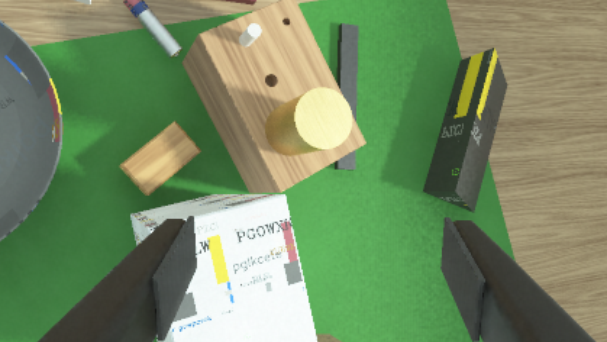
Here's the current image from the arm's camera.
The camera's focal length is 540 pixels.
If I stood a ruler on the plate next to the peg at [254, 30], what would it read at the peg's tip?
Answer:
0.020m
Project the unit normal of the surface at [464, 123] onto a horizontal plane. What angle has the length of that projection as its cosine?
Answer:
0°
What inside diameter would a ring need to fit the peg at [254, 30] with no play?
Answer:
0.007m
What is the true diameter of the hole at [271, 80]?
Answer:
0.007m
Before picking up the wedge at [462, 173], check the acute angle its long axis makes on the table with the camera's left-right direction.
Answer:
70°
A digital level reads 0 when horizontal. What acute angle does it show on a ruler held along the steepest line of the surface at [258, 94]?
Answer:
0°
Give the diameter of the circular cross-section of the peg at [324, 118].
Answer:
0.029m
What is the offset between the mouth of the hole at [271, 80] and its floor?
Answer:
0.010m
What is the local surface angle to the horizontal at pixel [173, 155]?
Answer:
0°
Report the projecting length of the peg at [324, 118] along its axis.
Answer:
0.051m
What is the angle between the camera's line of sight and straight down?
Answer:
20°
